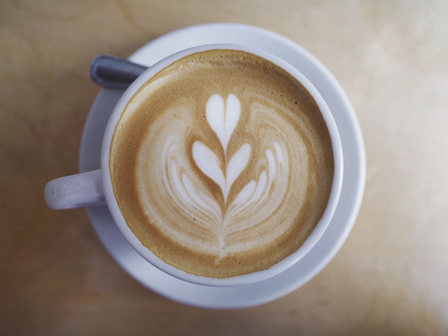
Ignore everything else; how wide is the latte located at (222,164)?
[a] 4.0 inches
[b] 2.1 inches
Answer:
a
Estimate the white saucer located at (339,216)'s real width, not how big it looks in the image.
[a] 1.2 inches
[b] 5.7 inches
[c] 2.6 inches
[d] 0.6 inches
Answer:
b
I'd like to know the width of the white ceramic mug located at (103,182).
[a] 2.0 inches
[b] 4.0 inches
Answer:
b
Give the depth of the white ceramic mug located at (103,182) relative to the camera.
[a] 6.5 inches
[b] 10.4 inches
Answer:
a
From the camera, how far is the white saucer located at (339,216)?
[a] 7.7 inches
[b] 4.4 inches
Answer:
a
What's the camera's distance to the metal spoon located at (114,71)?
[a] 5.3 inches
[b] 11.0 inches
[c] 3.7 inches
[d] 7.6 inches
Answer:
d
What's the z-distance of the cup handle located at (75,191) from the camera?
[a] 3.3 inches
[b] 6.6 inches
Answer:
b
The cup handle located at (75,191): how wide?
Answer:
0.6 inches.
